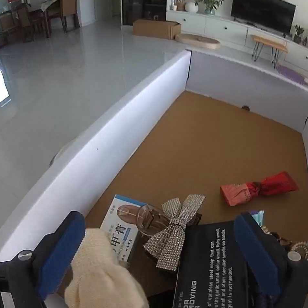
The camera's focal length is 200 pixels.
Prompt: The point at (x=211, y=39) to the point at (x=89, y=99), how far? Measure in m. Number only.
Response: 2.1

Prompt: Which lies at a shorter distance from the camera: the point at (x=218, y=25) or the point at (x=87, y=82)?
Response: point at (x=87, y=82)

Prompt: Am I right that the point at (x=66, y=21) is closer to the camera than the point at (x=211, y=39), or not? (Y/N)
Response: N

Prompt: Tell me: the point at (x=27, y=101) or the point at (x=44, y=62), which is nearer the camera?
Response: point at (x=27, y=101)

